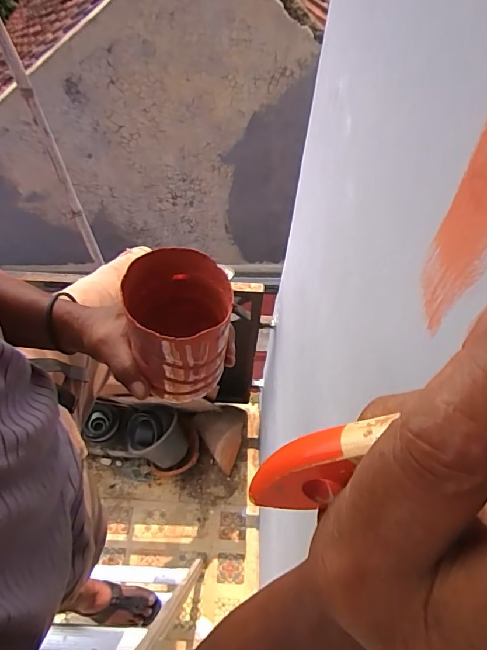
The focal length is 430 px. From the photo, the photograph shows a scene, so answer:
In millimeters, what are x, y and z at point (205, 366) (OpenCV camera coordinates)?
(-31, 34, 347)

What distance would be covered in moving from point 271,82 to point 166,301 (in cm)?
217.5

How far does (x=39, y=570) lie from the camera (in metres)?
0.354

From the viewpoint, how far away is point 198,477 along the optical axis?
1965mm

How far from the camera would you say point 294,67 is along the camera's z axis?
6.924 feet

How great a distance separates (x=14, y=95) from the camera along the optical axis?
2268mm

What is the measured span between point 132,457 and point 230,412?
0.495 meters

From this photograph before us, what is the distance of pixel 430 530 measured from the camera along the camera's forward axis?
93 mm

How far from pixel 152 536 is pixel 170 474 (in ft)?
0.851

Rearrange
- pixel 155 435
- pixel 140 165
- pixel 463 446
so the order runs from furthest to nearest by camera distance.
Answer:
pixel 140 165
pixel 155 435
pixel 463 446

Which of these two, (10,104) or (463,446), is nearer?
(463,446)

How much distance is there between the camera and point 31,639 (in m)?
0.299

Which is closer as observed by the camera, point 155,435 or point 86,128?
point 155,435

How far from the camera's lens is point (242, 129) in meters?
2.397

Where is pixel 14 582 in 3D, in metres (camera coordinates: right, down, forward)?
(-0.163, 0.183, 0.305)

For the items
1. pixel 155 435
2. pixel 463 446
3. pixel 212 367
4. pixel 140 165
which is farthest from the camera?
pixel 140 165

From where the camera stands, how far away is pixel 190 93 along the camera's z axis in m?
2.254

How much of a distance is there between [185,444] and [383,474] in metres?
1.947

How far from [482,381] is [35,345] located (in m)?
0.477

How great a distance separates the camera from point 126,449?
1879mm

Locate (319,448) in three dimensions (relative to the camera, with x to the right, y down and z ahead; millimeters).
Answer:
(22, 36, 126)

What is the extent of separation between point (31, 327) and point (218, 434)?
5.350ft

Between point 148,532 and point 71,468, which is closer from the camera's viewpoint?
point 71,468
